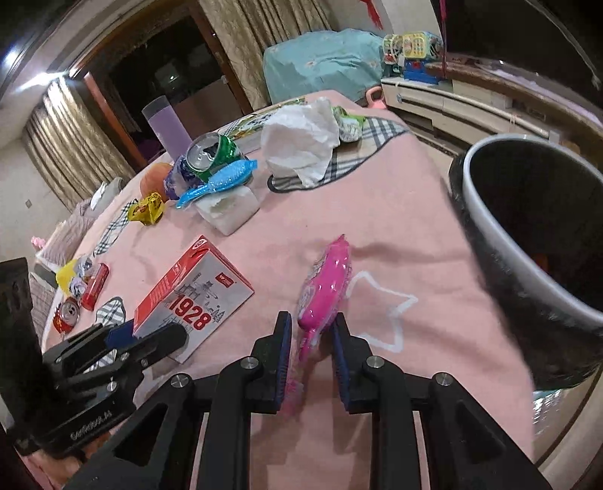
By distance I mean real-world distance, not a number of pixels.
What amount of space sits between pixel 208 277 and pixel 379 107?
5.516 feet

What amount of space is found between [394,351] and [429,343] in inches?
0.73

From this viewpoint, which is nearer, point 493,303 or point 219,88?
point 493,303

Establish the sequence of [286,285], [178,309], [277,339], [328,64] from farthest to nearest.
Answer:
[328,64] → [286,285] → [178,309] → [277,339]

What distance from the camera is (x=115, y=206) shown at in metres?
1.356

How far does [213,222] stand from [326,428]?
0.203 m

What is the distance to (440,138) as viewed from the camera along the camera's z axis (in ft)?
3.385

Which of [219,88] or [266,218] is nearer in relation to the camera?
[266,218]

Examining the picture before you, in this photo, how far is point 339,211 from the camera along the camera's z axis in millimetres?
187

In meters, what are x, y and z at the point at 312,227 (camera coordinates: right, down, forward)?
(0.005, -0.025, 0.186)

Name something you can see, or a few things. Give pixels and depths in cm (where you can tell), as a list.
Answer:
- pink snack packet (325,286): 10.6 cm
- red can (68,316)

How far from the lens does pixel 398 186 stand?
17.9cm

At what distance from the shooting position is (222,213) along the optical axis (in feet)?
0.686

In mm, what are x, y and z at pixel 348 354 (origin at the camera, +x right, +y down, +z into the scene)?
(16, 37, 83)

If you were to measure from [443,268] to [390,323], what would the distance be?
0.046 m

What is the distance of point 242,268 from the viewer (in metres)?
0.186

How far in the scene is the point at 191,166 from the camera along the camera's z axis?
0.236 meters

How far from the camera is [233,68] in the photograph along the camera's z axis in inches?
62.31
